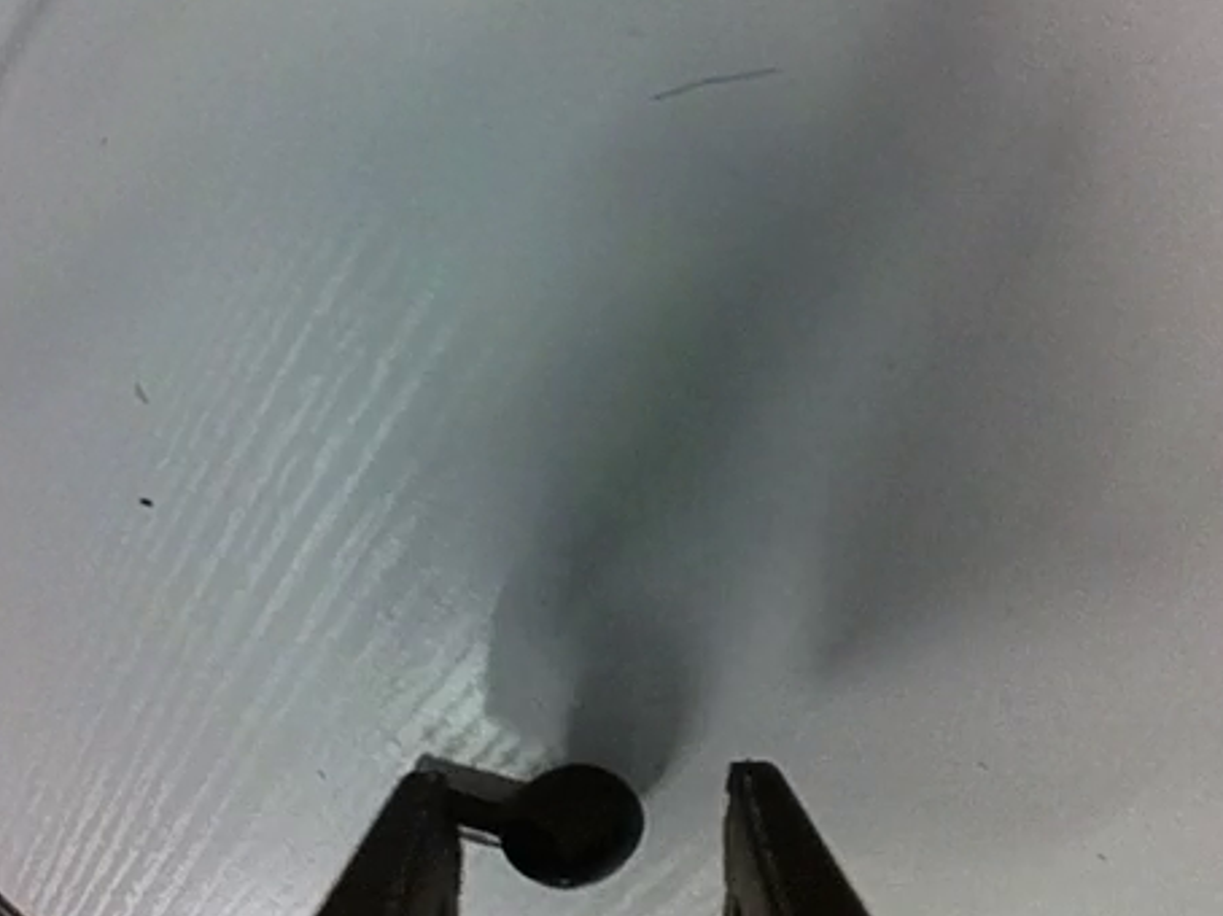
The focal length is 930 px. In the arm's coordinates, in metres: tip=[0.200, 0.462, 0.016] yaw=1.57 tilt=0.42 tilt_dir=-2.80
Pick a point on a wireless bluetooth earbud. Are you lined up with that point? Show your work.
Wireless bluetooth earbud: at (572, 823)
Spot straight below the gripper: (609, 755)
Offset right in the image ≈ -0.004 m
Offset up in the image ≈ -0.007 m
Image right, in the arm's axes = (cos(yaw), sin(yaw)) = (cos(1.57), sin(1.57)) = (0.001, 1.000)
Image up, in the arm's axes = (-sin(yaw), cos(yaw)) = (-1.000, 0.001)
Move = offset right · image right + offset up · image up = -0.004 · (0.001, 1.000) + (-0.007) · (-1.000, 0.001) = (0.007, -0.004) m
Goal = tip + move = (0.200, 0.462) + (0.007, -0.004) = (0.207, 0.458) m
Distance to move = √(0.007² + (-0.004)²) = 0.008 m
Lined up (within 0.02 m)? 0.008 < 0.02, so yes
